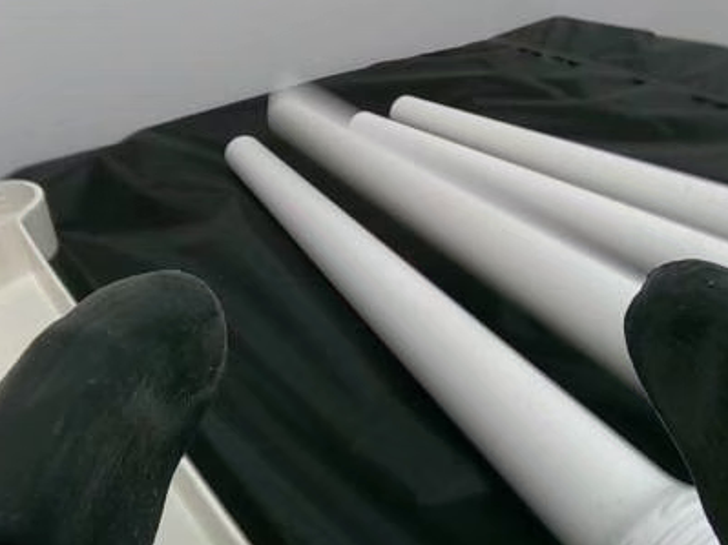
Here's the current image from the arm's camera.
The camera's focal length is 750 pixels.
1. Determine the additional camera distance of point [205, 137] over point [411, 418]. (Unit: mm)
approx. 256 millimetres
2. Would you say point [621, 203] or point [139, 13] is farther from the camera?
point [139, 13]
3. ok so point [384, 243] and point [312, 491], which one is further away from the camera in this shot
point [384, 243]
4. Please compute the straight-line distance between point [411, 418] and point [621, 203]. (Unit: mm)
approx. 166 millimetres
